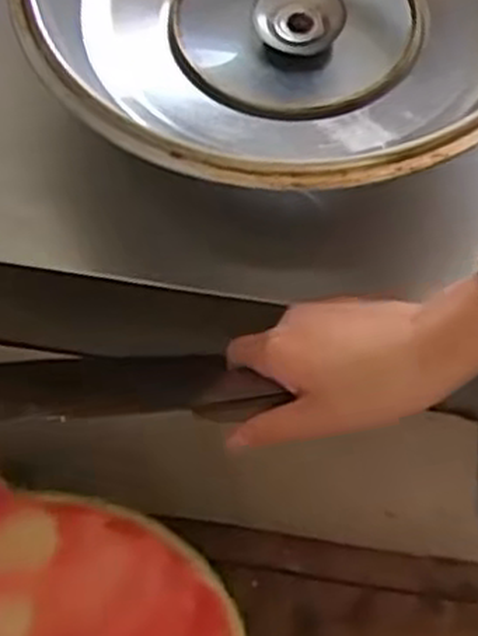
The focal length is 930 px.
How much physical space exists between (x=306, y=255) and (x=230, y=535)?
0.611 ft

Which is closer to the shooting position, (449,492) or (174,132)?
(174,132)

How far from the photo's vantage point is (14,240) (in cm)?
60.0

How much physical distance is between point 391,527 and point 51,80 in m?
0.350

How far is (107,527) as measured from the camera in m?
0.558

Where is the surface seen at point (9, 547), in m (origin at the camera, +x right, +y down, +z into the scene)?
(-0.126, 0.123, 0.545)

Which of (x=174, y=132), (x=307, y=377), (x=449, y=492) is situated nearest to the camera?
(x=307, y=377)

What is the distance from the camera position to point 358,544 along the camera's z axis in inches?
24.21

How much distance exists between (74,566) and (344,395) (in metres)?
0.201

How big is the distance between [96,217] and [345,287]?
0.177m

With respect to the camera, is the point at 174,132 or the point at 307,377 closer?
the point at 307,377

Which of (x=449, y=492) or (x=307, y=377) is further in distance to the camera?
(x=449, y=492)

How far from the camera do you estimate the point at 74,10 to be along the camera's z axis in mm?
566

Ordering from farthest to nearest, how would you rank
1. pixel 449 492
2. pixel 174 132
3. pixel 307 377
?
1. pixel 449 492
2. pixel 174 132
3. pixel 307 377

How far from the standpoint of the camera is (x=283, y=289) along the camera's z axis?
64.0 centimetres

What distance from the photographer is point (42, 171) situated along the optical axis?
612mm

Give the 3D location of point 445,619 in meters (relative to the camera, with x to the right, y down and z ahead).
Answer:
(0.123, 0.175, 0.584)

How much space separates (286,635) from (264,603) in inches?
0.87

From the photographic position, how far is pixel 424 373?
44.1 cm

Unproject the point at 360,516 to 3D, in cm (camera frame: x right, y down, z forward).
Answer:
(7.9, 12.5, 62.5)

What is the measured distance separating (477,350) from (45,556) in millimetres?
273

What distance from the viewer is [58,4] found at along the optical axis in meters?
0.551

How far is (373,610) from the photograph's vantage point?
23.12 inches
